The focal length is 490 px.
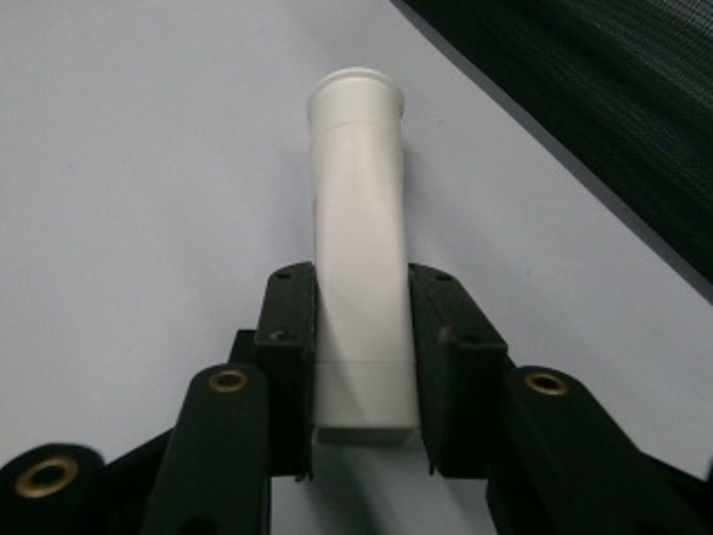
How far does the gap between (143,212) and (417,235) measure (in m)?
0.07

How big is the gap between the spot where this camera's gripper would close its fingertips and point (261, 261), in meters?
0.03

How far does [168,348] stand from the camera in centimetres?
10.9

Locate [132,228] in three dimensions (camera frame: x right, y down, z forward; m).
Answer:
(-0.061, -0.011, 0.127)

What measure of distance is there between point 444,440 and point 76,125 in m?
0.14

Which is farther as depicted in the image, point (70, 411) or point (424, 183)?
point (424, 183)

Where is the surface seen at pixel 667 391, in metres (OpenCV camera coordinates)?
(0.068, 0.027, 0.113)

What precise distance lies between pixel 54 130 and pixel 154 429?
105mm

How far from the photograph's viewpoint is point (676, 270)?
0.13 metres

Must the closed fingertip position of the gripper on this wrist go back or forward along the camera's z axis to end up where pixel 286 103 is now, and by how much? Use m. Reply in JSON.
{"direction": "forward", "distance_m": 0.044}

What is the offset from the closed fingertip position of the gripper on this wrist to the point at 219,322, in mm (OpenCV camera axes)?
(-31, 7, 1)

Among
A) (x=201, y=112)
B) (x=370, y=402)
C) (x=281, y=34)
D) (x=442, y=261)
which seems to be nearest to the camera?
(x=370, y=402)

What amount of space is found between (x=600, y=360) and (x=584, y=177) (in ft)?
0.19

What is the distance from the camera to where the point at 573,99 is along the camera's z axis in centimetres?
16.1

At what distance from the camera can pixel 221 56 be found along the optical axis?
0.17 meters

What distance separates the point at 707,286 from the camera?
0.13 metres

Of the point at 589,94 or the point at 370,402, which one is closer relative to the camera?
the point at 370,402

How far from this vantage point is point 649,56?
0.571ft

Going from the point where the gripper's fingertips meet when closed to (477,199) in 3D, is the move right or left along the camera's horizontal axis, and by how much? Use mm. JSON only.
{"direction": "right", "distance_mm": 35}

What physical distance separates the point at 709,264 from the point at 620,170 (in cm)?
3.4

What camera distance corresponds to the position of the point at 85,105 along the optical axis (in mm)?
151

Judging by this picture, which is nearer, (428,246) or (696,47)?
(428,246)

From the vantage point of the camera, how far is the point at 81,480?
0.05 m

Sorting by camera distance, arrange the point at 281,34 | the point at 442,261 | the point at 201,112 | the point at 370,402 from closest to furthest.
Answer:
the point at 370,402
the point at 442,261
the point at 201,112
the point at 281,34

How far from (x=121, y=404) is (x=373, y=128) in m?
0.08

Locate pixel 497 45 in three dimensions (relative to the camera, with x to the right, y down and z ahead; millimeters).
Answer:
(49, -78, 175)

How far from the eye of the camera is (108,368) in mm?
106
